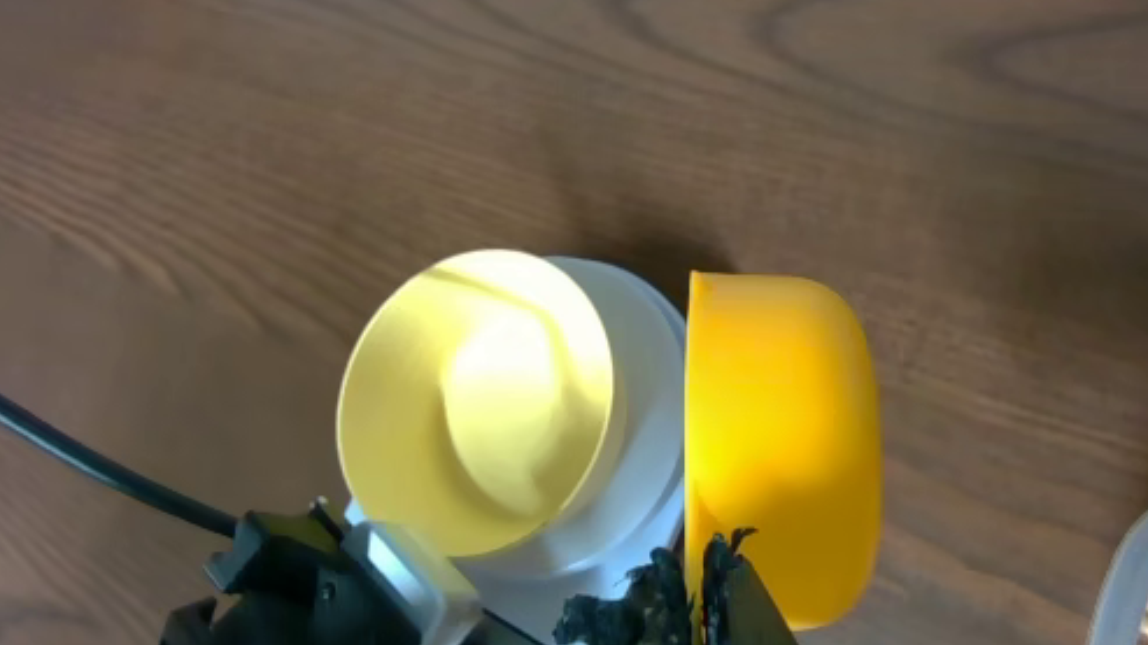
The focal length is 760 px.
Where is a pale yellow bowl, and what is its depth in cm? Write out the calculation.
Position in the image: (480, 401)
Edges: (412, 279), (537, 529)
Size in the image = √((537 − 412)² + (529 − 279)²) = 280 px
Real size ≈ 11.4 cm
Distance from the camera = focal length × real size ÷ size in the image = 760 × 11.4 ÷ 280 = 30.9 cm
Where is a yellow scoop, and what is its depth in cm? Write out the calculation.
Position in the image: (781, 383)
Edges: (685, 450), (879, 450)
Size in the image = 879 − 685 = 194 px
Real size ≈ 3.1 cm
Distance from the camera = focal length × real size ÷ size in the image = 760 × 3.1 ÷ 194 = 12.1 cm
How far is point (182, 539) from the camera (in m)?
0.412
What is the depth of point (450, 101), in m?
0.444
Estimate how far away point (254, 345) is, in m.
0.435
